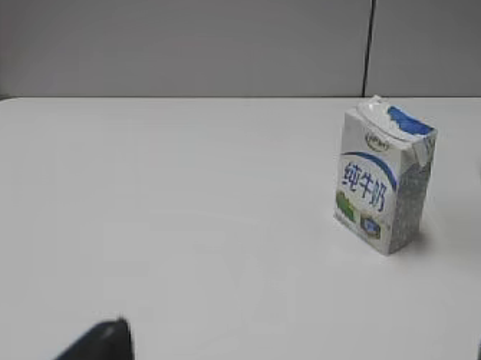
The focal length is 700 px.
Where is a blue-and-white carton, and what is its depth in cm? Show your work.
Pixel: (388, 147)
Opposite edges: (372, 245), (393, 105)
Apparent span = √((393 - 372)² + (245 - 105)²) = 142 px
Real span ≈ 11.3 cm
Distance = focal length × real span / apparent span = 700 × 11.3 / 142 = 55.7 cm
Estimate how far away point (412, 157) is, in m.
0.502
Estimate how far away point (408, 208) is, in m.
0.538
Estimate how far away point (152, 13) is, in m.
0.668
